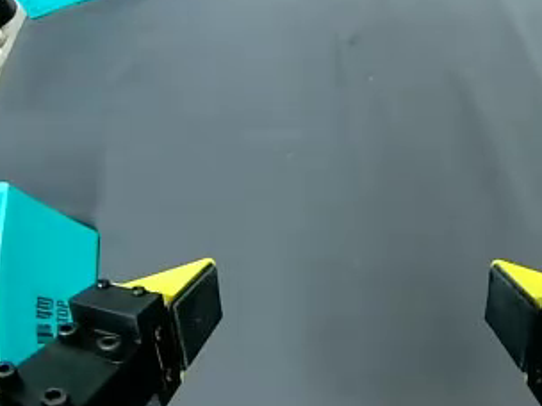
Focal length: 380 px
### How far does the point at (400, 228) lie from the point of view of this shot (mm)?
About 326 mm from the camera.

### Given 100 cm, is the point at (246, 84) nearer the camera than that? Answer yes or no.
Yes

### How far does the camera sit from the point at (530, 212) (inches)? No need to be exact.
It's about 12 in away.

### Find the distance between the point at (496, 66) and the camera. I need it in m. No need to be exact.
The camera is 0.35 m from the point at (496, 66).

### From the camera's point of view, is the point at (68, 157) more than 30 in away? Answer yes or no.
No

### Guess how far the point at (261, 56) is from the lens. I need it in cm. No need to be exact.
Close to 42 cm.

